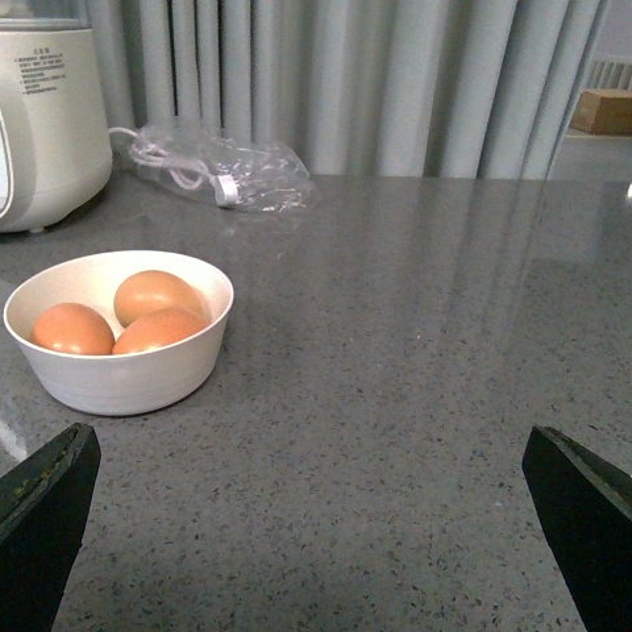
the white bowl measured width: 10.3 cm
